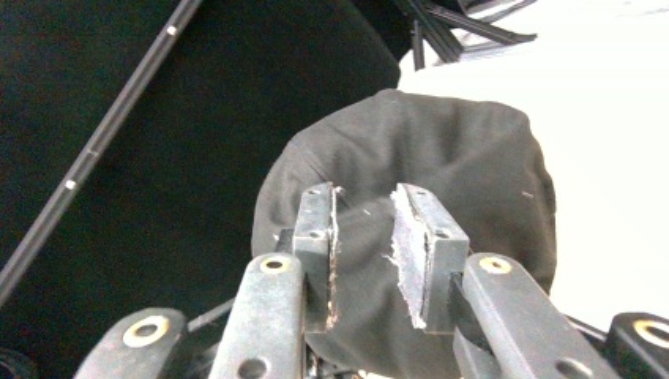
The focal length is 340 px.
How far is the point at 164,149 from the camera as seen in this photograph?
3.575ft

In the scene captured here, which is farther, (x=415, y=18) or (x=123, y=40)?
(x=415, y=18)

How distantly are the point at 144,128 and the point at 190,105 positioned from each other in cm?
15.5

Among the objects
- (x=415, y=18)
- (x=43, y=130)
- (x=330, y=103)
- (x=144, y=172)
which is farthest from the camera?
(x=415, y=18)

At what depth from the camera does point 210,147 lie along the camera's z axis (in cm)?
116.3

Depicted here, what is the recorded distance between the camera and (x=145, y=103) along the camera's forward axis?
1031 millimetres

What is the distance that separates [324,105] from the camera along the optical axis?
134.9cm

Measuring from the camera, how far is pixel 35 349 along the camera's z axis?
1054 mm

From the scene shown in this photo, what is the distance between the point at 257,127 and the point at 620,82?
103.8 centimetres

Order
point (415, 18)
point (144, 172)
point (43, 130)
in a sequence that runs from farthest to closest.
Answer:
point (415, 18), point (144, 172), point (43, 130)

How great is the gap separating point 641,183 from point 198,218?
116.7 centimetres

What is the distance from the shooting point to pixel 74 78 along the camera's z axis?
92.0 cm

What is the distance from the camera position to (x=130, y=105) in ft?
3.22

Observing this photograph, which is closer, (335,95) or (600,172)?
(600,172)

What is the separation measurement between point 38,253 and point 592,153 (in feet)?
4.33

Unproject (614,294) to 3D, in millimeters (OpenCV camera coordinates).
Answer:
(251, 94, 305)

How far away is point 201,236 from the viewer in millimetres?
1220

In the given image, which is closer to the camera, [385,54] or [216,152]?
[216,152]

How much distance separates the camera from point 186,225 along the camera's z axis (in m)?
1.18

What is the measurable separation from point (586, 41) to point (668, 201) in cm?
24.9

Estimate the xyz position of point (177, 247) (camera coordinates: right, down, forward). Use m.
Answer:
(-0.543, 0.201, 1.187)

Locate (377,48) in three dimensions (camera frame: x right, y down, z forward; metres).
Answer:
(0.182, -0.584, 1.419)

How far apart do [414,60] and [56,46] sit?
1348 mm
